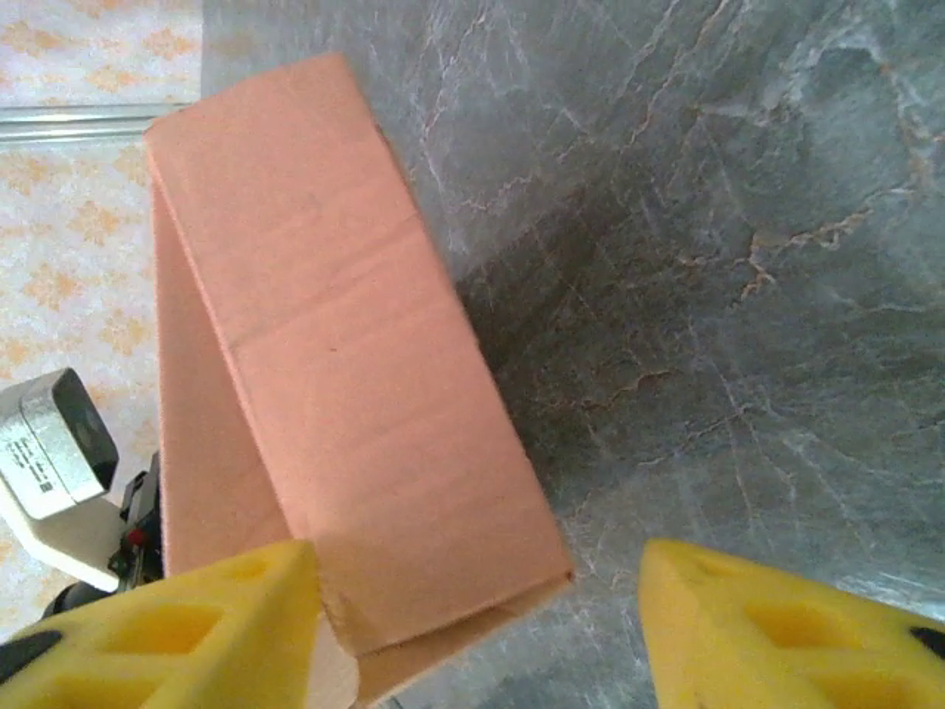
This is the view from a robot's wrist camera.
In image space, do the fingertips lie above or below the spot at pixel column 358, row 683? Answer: above
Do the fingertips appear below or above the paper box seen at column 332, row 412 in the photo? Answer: below
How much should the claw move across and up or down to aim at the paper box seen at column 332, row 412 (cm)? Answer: 2.4 centimeters left, 2.3 centimeters up
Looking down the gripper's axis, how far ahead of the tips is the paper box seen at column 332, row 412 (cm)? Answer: 1.1 centimeters
